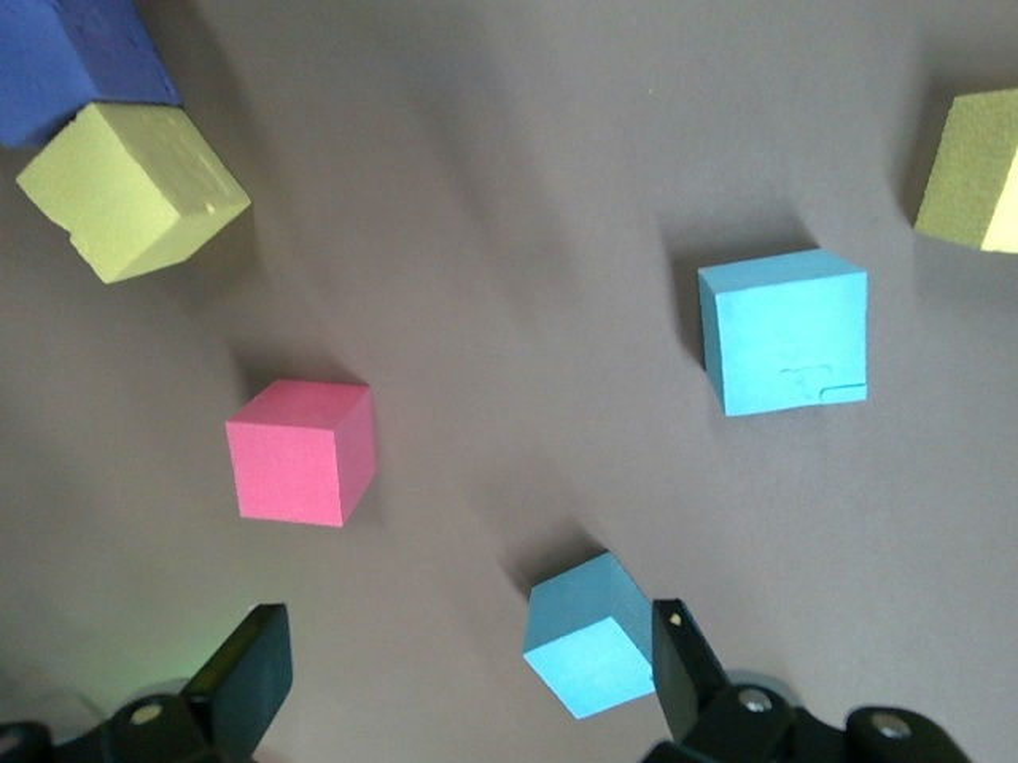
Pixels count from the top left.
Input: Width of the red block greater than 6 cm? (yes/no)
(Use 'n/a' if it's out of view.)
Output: yes
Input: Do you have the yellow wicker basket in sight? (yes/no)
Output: no
